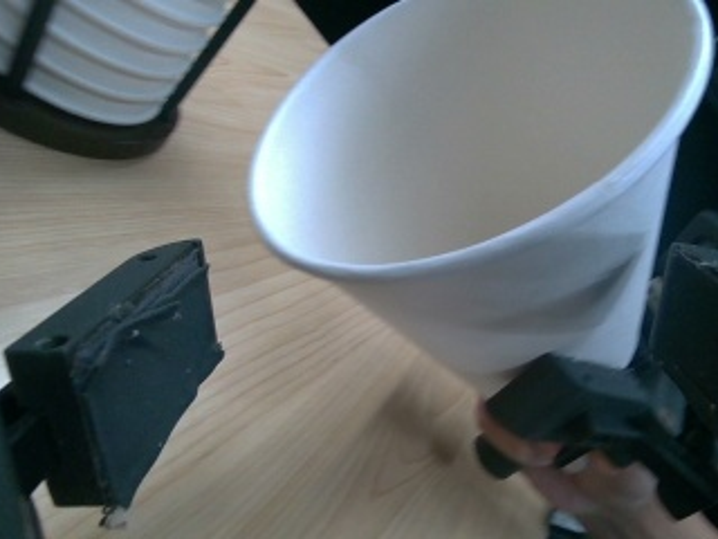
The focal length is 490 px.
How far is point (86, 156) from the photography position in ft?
0.71

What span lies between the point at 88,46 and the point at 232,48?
0.22 meters

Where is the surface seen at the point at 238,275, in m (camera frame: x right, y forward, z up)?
(-0.056, 0.238, -0.003)

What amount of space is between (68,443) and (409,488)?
19.1 centimetres

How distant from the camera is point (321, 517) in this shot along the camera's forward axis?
18.8cm

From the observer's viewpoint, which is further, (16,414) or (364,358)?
(364,358)

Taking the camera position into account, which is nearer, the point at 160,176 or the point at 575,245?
the point at 575,245

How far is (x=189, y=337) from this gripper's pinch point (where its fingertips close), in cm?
5.5

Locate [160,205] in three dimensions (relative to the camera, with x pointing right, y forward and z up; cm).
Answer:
(-9.0, 23.0, 2.9)

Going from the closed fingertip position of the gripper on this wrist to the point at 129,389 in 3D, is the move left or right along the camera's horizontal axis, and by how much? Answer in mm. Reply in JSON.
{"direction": "left", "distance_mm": 53}

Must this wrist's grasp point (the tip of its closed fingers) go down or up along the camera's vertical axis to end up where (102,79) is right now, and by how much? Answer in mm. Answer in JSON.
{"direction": "up", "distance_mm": 82}

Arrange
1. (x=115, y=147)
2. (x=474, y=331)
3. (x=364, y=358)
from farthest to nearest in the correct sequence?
(x=364, y=358) → (x=115, y=147) → (x=474, y=331)

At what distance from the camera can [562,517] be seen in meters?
0.28

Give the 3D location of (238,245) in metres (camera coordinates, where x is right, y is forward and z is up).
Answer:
(-0.059, 0.251, 0.012)

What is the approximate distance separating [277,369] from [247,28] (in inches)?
13.27

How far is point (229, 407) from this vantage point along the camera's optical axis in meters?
0.19

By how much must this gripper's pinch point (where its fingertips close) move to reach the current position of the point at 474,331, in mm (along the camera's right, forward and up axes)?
(3, -17, -5)

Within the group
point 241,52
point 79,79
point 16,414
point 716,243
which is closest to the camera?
point 16,414

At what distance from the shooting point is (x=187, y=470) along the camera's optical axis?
0.17m

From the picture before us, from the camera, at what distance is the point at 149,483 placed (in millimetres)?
155

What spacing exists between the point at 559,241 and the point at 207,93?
0.976 feet

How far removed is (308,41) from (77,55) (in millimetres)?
378

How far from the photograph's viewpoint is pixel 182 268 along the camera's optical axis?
0.287 feet

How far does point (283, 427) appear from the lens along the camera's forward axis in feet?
0.66

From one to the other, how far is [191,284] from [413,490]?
0.603ft

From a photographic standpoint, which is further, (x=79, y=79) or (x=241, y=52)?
(x=241, y=52)

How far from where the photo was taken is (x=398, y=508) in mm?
216
